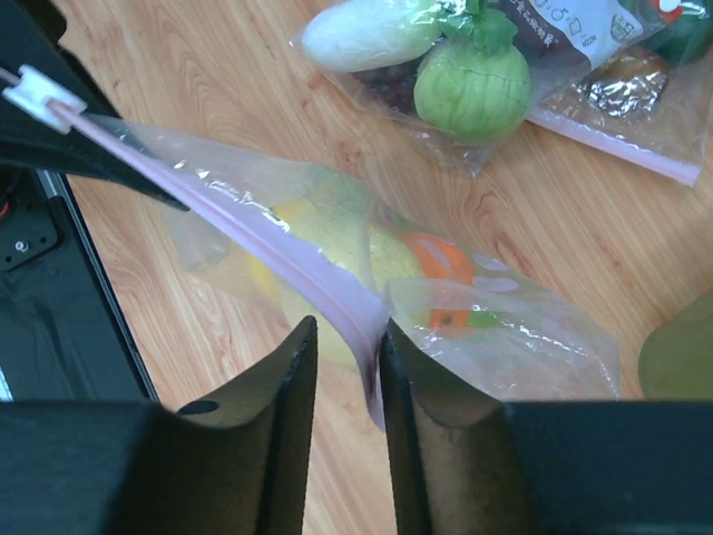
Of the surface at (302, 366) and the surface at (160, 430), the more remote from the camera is the surface at (302, 366).
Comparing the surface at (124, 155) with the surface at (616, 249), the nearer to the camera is the surface at (124, 155).
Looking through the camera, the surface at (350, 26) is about 33.6 centimeters away.
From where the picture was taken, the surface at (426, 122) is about 37.2 centimeters away.
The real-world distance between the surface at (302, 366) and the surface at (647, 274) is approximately 40.3 centimeters.
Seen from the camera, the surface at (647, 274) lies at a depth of 39.0 centimeters.
